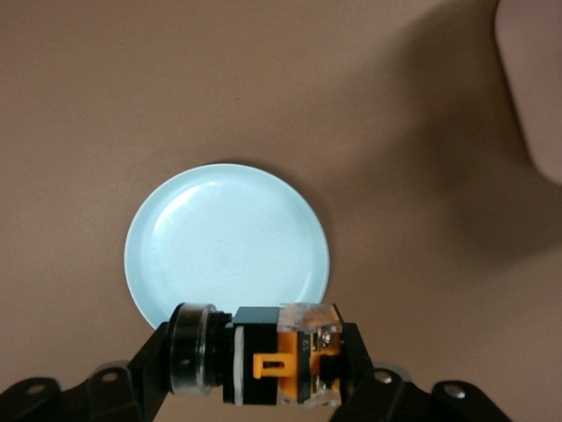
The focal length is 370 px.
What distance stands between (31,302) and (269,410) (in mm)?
264

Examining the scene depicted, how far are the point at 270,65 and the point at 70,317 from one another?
310mm

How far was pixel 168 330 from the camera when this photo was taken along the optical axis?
0.140 meters

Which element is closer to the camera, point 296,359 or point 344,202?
point 296,359

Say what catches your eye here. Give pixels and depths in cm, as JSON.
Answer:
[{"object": "orange switch", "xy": [280, 364], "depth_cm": 12.9}]

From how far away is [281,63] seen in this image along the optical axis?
32.2cm

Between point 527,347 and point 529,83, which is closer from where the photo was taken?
point 529,83

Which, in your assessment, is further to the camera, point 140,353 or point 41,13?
point 41,13

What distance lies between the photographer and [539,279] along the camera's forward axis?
367 mm

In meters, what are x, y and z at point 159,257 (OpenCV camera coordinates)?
(-0.114, 0.044, 0.343)

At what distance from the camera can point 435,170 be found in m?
0.344

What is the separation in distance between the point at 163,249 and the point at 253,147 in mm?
127

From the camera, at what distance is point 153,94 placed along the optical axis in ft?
1.061

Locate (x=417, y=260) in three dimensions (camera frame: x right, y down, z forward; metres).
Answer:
(0.135, 0.049, 0.359)

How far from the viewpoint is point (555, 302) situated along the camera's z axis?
372mm

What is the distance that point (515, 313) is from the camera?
0.373 metres

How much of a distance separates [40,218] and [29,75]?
0.127 m

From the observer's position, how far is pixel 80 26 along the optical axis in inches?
12.27
